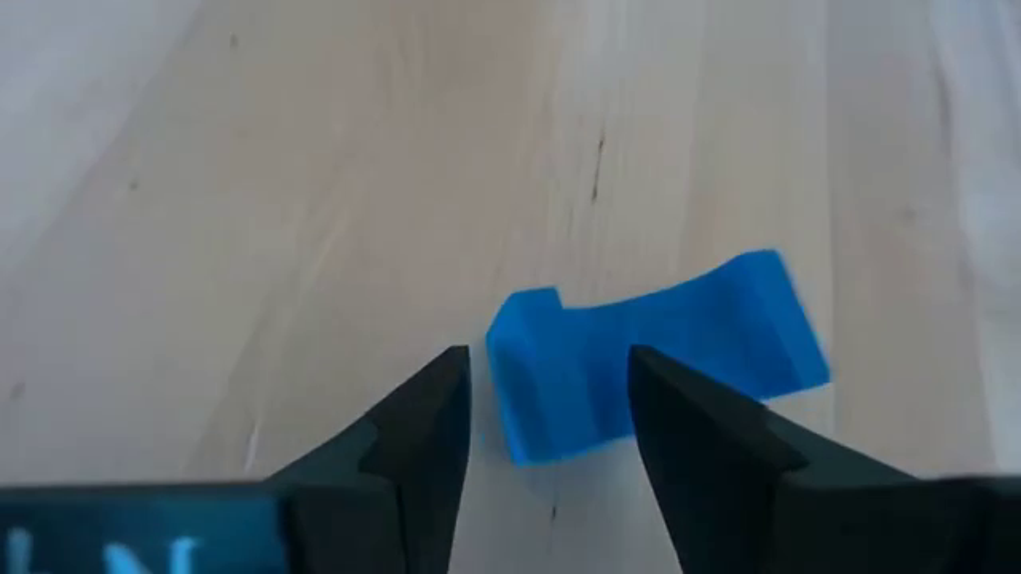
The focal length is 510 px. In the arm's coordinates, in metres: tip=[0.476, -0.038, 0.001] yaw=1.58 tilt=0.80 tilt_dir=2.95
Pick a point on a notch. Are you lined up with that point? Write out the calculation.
Notch: at (552, 370)
Going straight down, the gripper lands at: (558, 372)
Error right in the picture: about -0.001 m
Error up in the picture: about 0.000 m
Picture right, in the arm's axes = (cos(yaw), sin(yaw)) = (cos(1.58), sin(1.58)) = (-0.009, 1.000)
Picture up, in the arm's axes = (-sin(yaw), cos(yaw)) = (-1.000, -0.009)
Move = error right * picture right + error up * picture up = -0.001 * (-0.009, 1.000) + 0.000 * (-1.000, -0.009) = (0.000, -0.001) m
New position = tip + move = (0.476, -0.038) + (0.000, -0.001) = (0.476, -0.039) m
Distance to move = sqrt(0.000^2 + (-0.001)^2) = 0.001 m
Lined up (within 0.02 m)? 0.001 < 0.02, so yes
